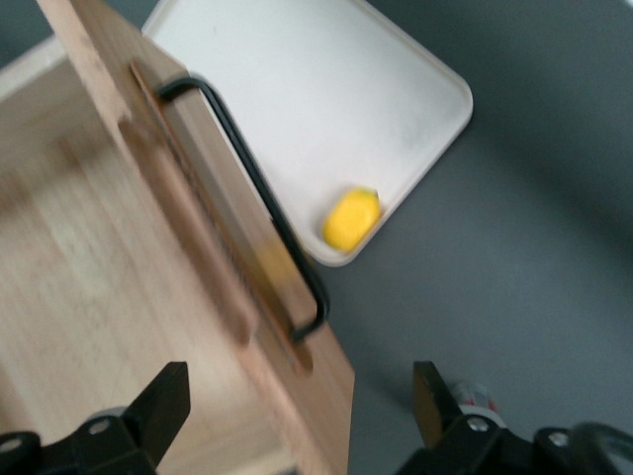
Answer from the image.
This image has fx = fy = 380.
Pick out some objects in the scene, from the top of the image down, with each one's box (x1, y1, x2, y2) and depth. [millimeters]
- white tray: [144, 0, 473, 266]; 458 mm
- wooden drawer: [0, 0, 354, 474]; 295 mm
- yellow lemon: [322, 187, 380, 252]; 427 mm

